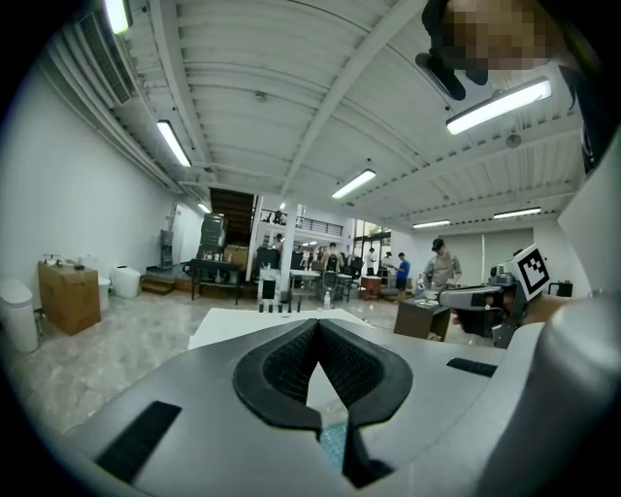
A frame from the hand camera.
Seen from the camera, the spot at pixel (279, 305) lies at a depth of 1.49 m.
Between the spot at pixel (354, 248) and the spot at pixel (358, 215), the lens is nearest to the spot at pixel (358, 215).
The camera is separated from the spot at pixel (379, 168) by 2.36 m.
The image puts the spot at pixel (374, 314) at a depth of 3.22 m.
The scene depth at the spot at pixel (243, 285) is 3.31 m.
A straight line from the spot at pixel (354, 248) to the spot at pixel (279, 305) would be 4.78 m long.
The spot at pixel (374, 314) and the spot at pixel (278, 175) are 3.94 m apart.
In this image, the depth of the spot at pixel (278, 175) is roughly 3.02 m.
